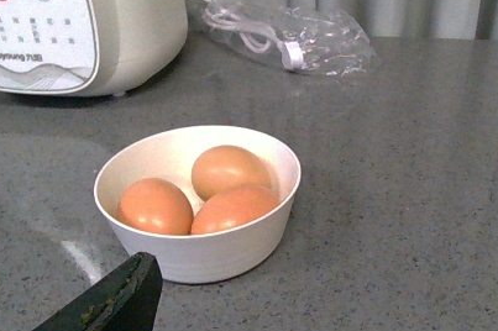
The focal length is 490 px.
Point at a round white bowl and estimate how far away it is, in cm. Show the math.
Pixel: (220, 256)
Edges: (97, 204), (292, 204)
Apparent size = 292 − 97 = 195 px
Physical size ≈ 10.7 cm
Depth = focal length × physical size ÷ apparent size = 490 × 10.7 ÷ 195 = 26.9 cm
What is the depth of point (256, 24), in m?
0.605
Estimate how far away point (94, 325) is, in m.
0.077
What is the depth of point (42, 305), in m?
0.263
